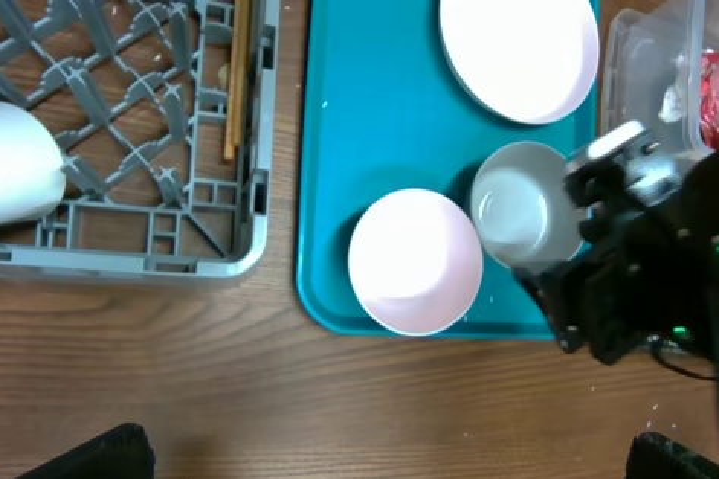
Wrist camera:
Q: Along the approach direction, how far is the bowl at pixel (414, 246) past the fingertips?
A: Approx. 33.0 cm
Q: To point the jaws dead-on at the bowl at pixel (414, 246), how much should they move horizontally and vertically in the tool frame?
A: 2.0 cm to the right and 9.6 cm down
